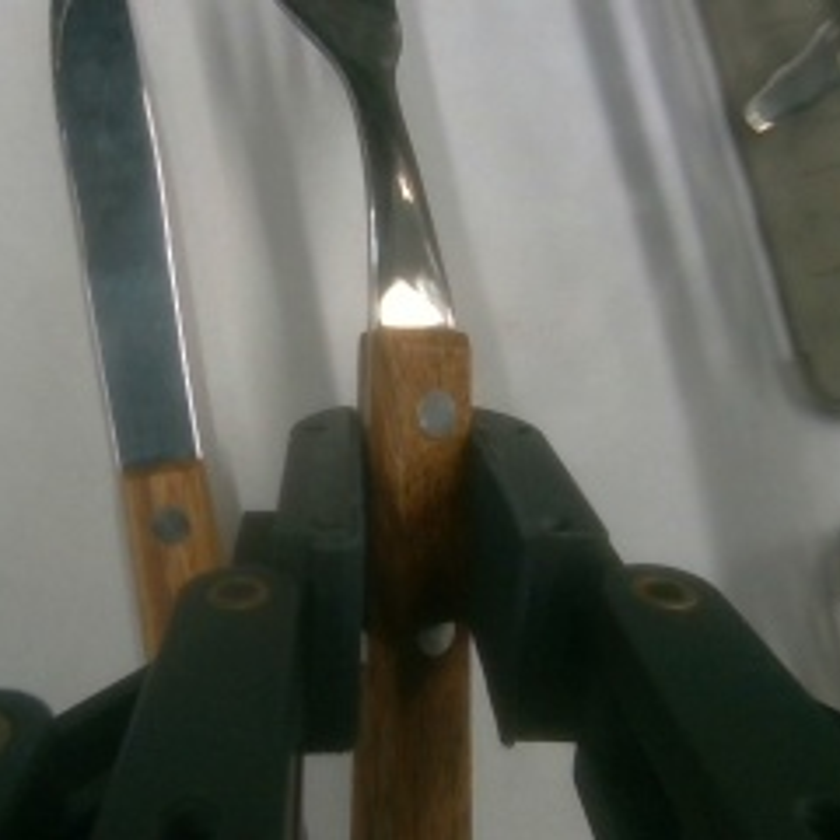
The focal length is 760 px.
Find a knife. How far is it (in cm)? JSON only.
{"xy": [110, 134], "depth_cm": 13.0}
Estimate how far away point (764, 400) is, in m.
0.148
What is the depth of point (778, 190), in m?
0.142
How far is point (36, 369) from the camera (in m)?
0.127
